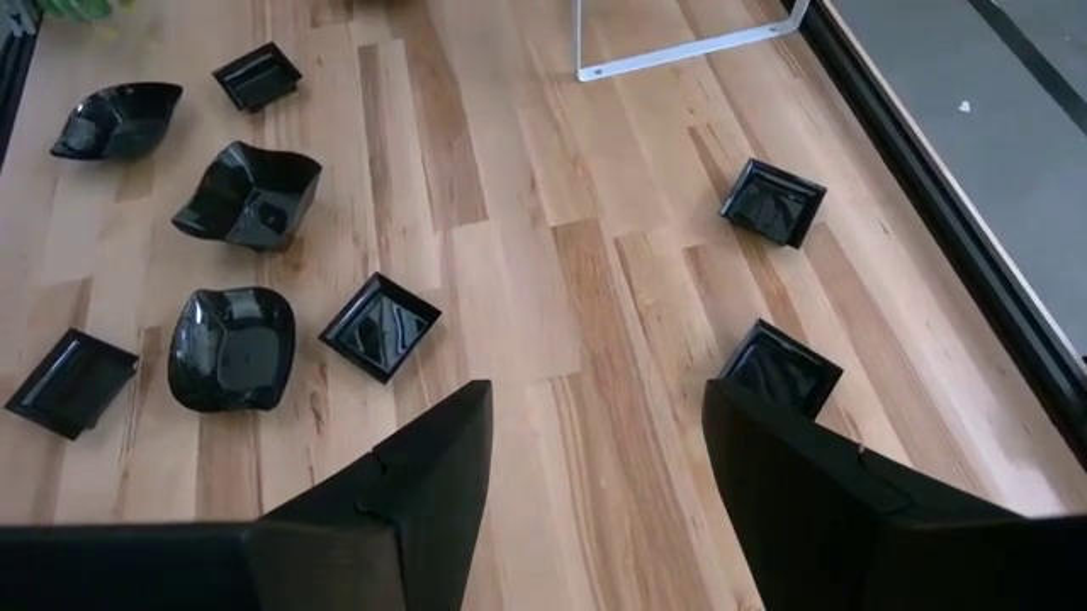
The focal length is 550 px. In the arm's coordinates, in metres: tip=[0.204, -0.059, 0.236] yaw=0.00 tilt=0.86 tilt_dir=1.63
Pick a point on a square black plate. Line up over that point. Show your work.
Square black plate: pixel (376, 331)
Where the gripper would land: (600, 534)
Gap right in the image ~ -0.150 m
Gap up in the image ~ 0.128 m
Image right, in the arm's axes = (cos(yaw), sin(yaw)) = (cos(0.00), sin(0.00)) = (1.000, 0.000)
Image up, in the arm's axes = (-sin(yaw), cos(yaw)) = (0.000, 1.000)
Move = gap right * image right + gap up * image up = -0.150 * (1.000, 0.000) + 0.128 * (0.000, 1.000) = (-0.150, 0.128) m
Target = tip + move = (0.204, -0.059) + (-0.150, 0.128) = (0.054, 0.069) m
Length of the move = sqrt((-0.150)**2 + 0.128**2) = 0.197 m
Lined up already (within 0.02 m)? 0.197 >= 0.02, so no
